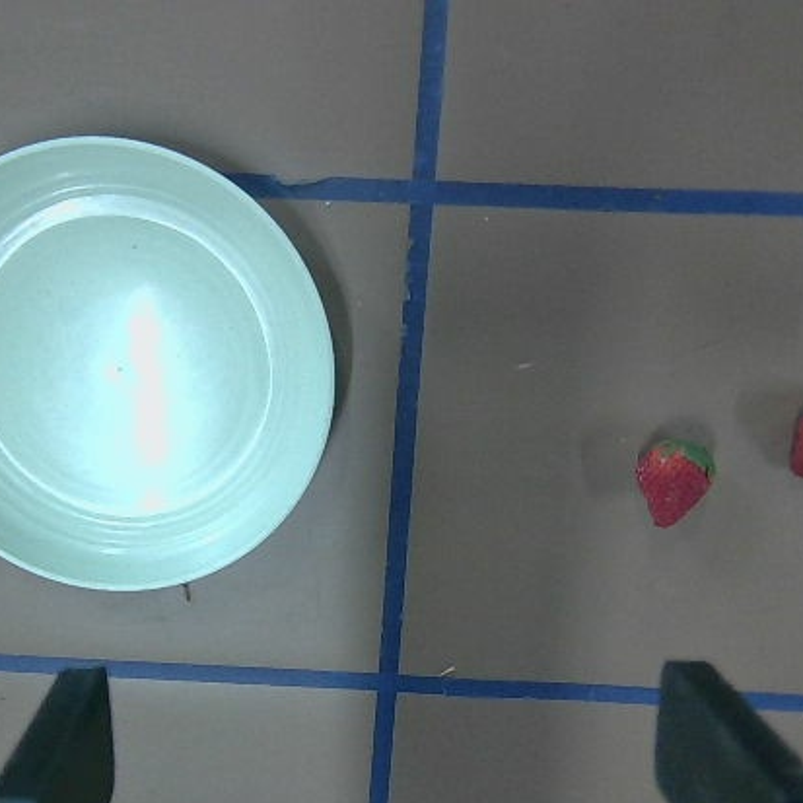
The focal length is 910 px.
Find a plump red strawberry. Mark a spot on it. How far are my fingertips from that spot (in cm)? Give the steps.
Where the fingertips would meet: pixel (382, 684), depth ~ 15.9 cm
Plump red strawberry: pixel (675, 471), depth ~ 39.4 cm
Ahead = object depth - fingertip depth = 39.4 - 15.9 = 23.5 cm
Right of the fingertips ~ 14.4 cm
Down from the fingertips ~ -3.5 cm
Total distance = sqrt(ahead**2 + right**2 + down**2) = sqrt(23.5**2 + 14.4**2 + (-3.5)**2) = 27.8 cm
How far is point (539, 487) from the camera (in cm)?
42.7
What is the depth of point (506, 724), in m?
0.464
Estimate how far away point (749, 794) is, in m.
0.113
